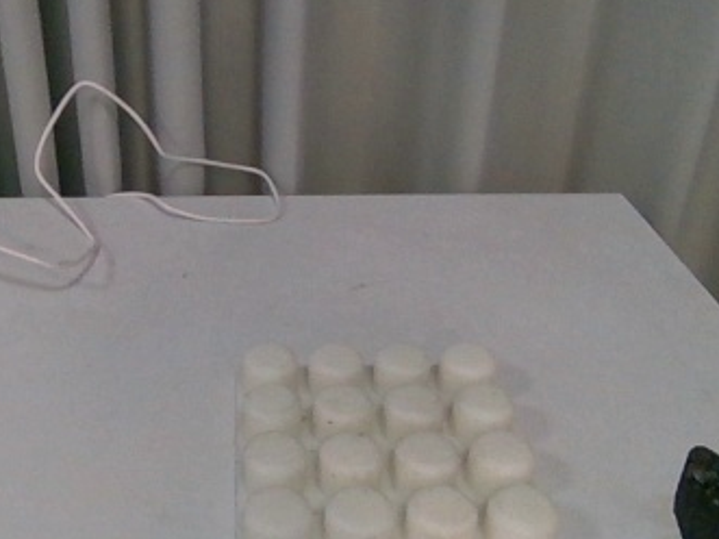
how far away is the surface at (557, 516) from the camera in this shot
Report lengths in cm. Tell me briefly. About 35.7 centimetres.
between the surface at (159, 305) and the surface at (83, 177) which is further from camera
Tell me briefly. The surface at (83, 177), by depth.
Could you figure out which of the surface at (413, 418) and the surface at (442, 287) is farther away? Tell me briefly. Farther: the surface at (442, 287)
